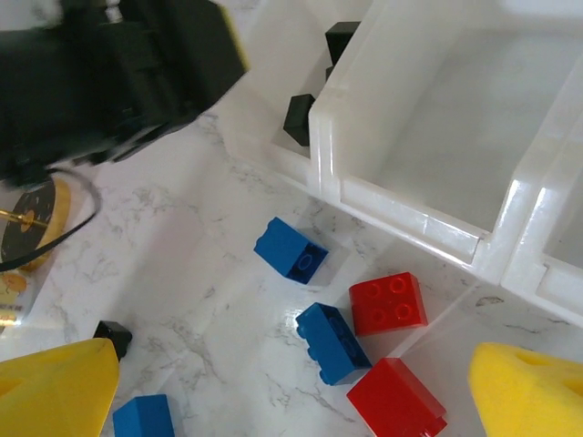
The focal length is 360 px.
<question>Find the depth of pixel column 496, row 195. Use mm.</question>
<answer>~222 millimeters.</answer>
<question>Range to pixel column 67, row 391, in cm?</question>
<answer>~7.5 centimeters.</answer>
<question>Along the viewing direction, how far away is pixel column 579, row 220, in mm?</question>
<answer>~196 millimeters.</answer>
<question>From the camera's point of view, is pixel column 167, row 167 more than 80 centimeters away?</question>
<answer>No.</answer>
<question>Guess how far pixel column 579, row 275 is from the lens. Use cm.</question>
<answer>~15.3 centimeters.</answer>
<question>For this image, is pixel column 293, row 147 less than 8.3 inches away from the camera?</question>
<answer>No.</answer>
